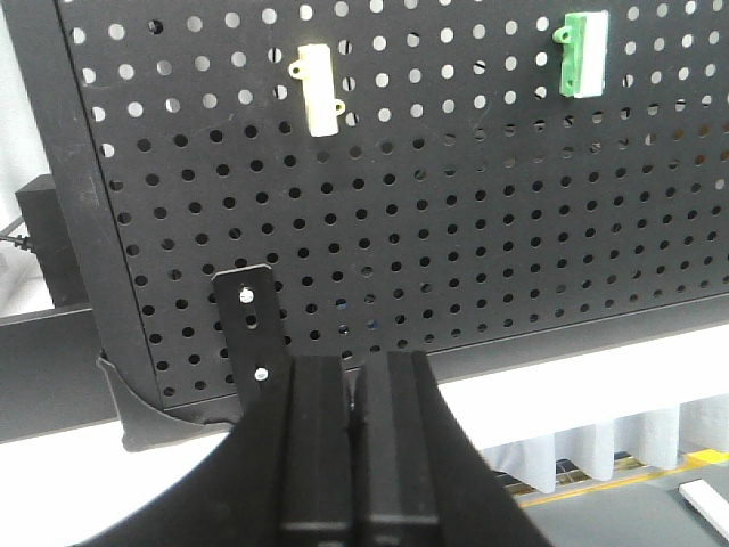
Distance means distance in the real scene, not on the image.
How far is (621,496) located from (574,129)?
1.364 meters

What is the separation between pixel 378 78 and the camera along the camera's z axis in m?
0.259

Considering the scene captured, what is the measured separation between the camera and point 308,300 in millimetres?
287

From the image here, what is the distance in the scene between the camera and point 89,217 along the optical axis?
25.1 centimetres

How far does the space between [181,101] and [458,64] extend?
0.127 meters

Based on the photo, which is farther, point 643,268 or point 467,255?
point 643,268

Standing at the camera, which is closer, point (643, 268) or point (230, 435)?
point (230, 435)

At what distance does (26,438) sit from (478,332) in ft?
0.851

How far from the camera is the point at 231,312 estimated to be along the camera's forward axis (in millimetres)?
278

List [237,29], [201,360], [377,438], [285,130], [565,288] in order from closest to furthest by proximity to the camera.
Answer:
[377,438], [237,29], [285,130], [201,360], [565,288]

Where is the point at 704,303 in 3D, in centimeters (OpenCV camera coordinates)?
(21.1, 3.4, 34.2)

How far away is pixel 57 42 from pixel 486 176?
0.201 metres

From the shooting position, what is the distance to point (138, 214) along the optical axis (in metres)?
0.255

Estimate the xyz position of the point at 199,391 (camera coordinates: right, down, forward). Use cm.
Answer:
(-8.0, 7.5, 29.1)

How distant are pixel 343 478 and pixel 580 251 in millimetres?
268

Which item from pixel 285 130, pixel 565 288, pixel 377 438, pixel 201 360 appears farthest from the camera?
pixel 565 288

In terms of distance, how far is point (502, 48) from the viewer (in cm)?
26.5

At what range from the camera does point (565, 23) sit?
265mm

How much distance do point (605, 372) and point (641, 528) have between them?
47.52 inches

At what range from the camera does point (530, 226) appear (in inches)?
11.80

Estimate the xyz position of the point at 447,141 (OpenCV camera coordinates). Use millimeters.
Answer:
(46, -52, 277)

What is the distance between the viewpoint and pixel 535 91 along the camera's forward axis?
27.5 cm

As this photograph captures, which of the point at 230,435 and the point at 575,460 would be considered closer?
the point at 230,435
